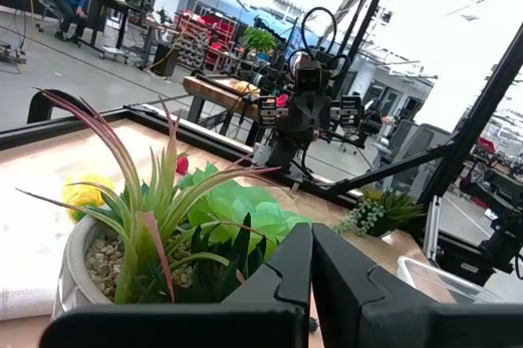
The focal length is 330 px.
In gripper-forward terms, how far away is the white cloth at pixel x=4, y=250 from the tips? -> 133 millimeters
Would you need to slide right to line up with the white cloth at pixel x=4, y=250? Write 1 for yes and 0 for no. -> 0
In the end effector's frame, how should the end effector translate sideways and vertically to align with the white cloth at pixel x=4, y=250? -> 243 millimeters to the left, then 87 millimeters down
